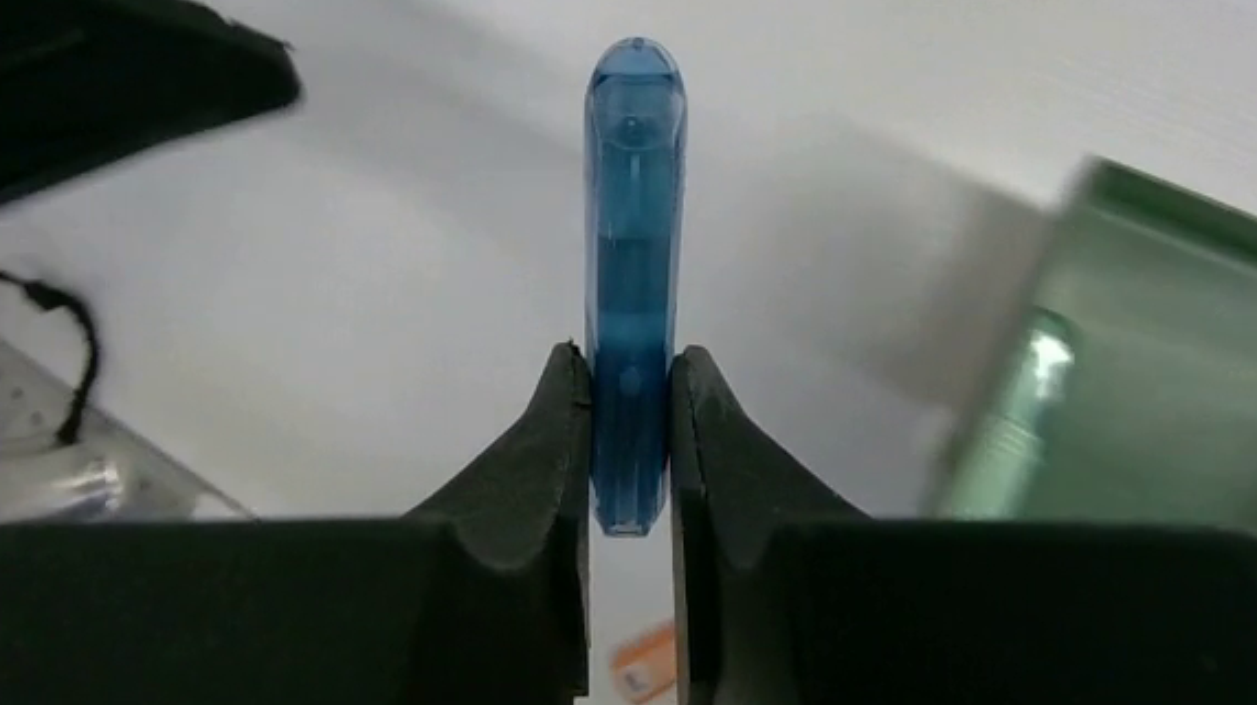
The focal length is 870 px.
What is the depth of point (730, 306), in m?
0.457
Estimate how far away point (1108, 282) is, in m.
0.277
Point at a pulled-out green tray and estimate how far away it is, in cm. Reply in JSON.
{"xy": [1165, 392], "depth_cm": 27.1}
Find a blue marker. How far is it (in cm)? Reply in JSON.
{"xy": [638, 88], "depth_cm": 10.4}
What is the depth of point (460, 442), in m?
0.498
